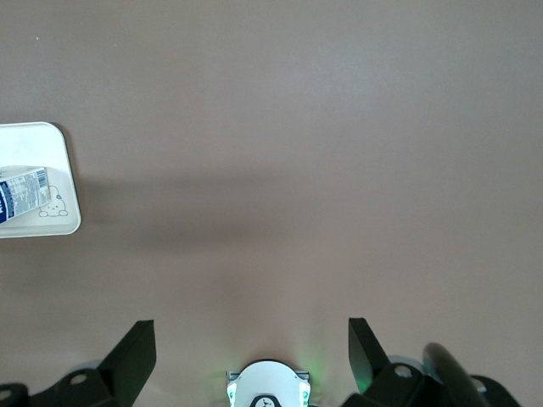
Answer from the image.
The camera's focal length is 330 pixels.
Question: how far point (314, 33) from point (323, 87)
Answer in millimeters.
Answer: The distance is about 90 millimeters.

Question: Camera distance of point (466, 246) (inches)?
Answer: Its depth is about 25.7 inches.

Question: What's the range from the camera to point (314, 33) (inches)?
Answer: Somewhere near 21.9 inches.

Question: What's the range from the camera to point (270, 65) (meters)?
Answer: Depth: 0.572 meters.

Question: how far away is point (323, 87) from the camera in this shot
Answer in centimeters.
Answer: The camera is 58.0 centimeters from point (323, 87).

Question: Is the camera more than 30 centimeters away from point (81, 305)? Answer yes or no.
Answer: Yes.

